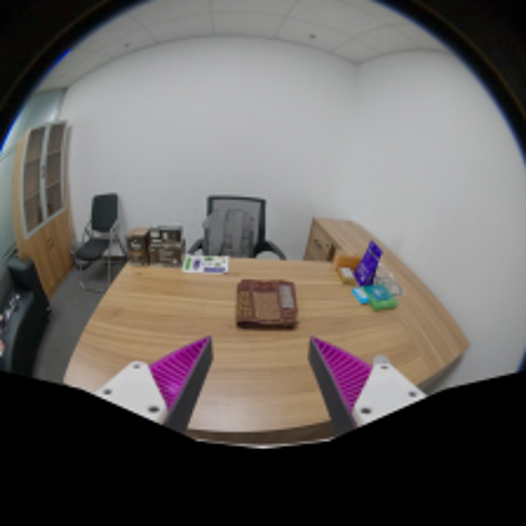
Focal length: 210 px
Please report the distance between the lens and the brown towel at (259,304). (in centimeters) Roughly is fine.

64 cm

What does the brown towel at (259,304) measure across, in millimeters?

187 mm

